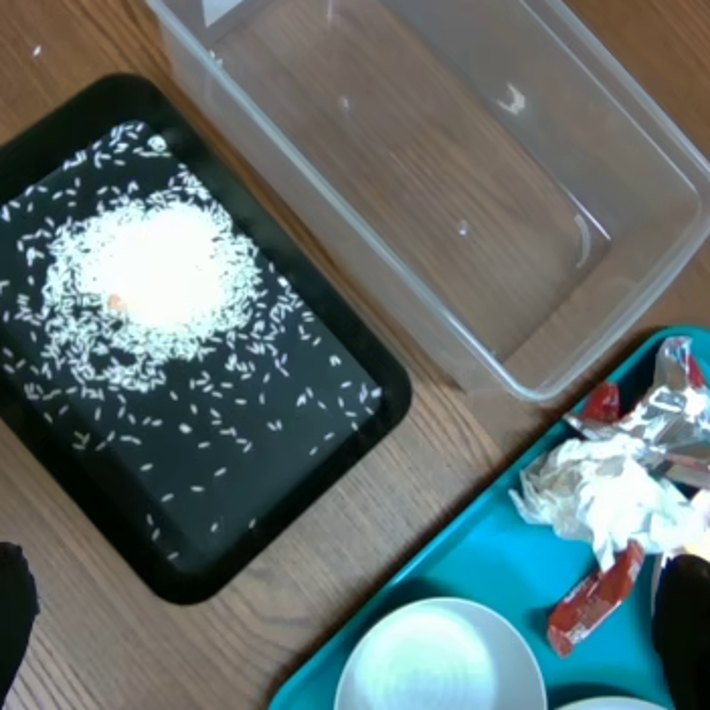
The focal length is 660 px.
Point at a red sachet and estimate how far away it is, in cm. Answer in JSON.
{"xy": [597, 595], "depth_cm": 41.0}
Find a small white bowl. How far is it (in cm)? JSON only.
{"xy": [446, 658], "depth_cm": 40.1}
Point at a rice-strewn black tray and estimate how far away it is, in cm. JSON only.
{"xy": [193, 458], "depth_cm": 39.8}
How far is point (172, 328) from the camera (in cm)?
40.9
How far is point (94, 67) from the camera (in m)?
0.429
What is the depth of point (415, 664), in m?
0.398
